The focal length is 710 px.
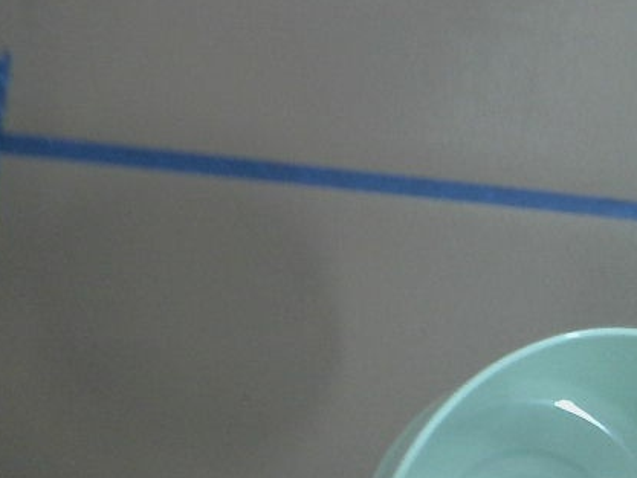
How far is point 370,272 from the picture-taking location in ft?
1.091

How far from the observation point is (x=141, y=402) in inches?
11.97

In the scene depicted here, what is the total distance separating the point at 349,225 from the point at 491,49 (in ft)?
0.397

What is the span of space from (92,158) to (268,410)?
0.137 metres

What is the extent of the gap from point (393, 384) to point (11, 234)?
18.2 cm

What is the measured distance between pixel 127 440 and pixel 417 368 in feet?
0.433

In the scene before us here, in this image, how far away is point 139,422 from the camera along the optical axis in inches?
11.91

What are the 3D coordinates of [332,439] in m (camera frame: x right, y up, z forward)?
(0.006, -0.089, 0.316)

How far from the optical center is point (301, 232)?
0.330 meters

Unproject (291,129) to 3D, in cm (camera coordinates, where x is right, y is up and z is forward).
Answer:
(-1.3, 5.2, 33.8)

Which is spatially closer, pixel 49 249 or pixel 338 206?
pixel 49 249

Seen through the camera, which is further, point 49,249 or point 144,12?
point 144,12

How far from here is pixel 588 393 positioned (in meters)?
0.215

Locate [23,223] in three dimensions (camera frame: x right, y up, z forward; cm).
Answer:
(-12.9, 0.7, 30.8)

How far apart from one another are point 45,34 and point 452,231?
212 mm

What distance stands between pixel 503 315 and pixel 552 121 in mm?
104

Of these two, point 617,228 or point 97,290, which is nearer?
point 97,290

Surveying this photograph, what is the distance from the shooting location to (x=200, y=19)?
340 millimetres

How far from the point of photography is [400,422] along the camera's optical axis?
1.060 feet

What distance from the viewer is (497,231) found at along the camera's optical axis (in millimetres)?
348

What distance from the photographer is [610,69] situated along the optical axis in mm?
376

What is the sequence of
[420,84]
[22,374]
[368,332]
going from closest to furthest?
[22,374]
[368,332]
[420,84]

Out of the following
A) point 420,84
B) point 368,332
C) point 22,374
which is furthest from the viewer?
point 420,84
